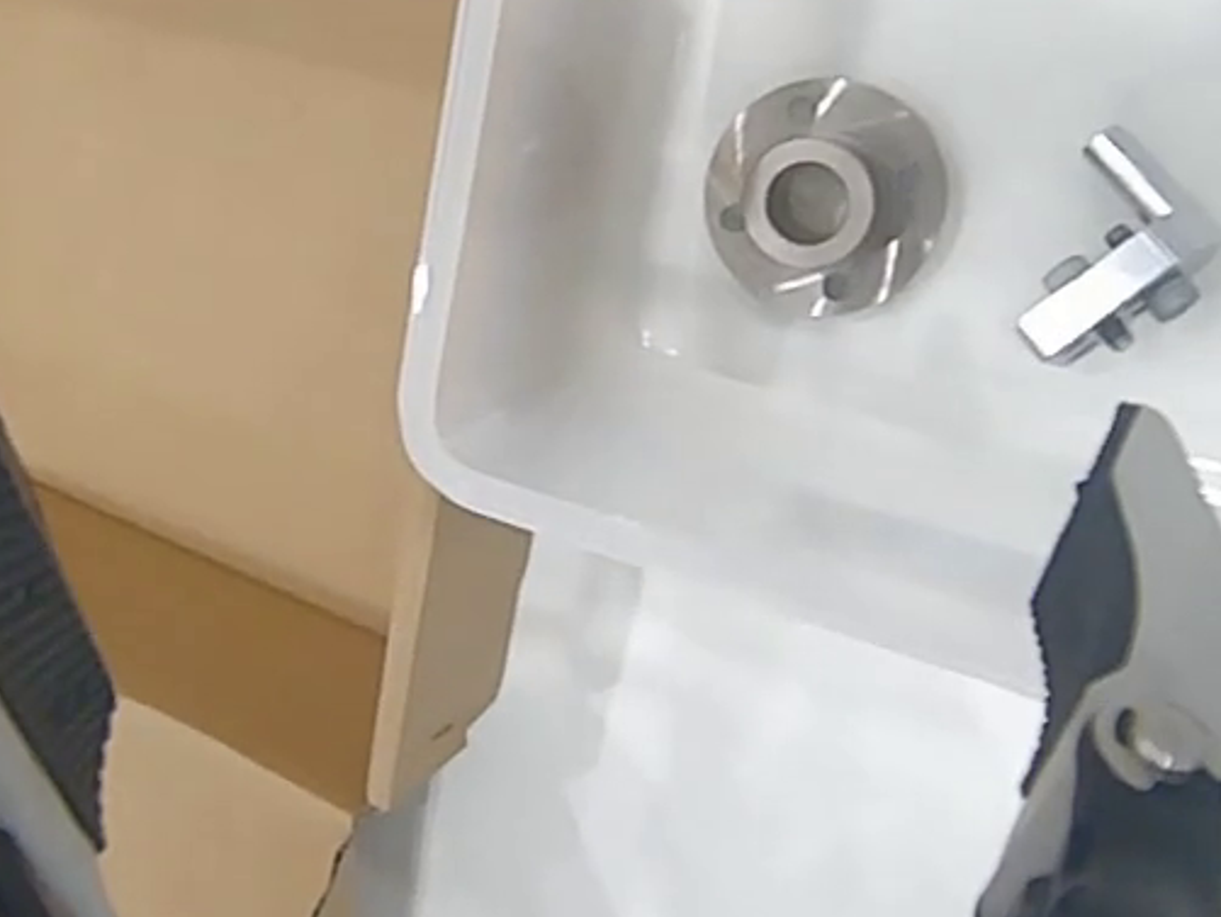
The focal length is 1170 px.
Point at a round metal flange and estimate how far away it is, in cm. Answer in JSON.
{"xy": [828, 188], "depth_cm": 26.1}
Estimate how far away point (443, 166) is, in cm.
22.1
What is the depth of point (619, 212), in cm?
29.0
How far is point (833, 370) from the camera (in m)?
0.278
